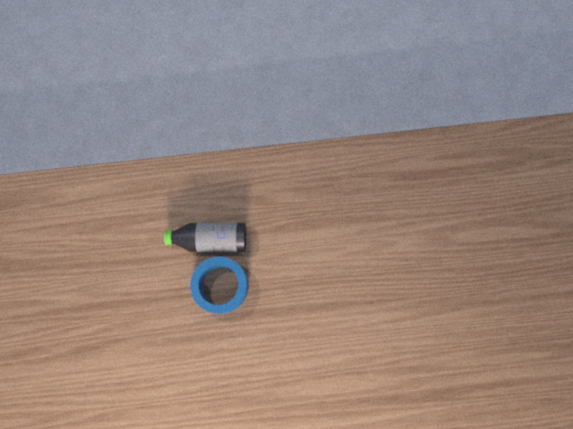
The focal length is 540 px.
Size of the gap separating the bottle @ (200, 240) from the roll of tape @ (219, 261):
1.2 cm
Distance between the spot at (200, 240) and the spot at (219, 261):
5.4 cm
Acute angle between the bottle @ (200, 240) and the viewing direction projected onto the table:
85 deg
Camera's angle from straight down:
11 deg
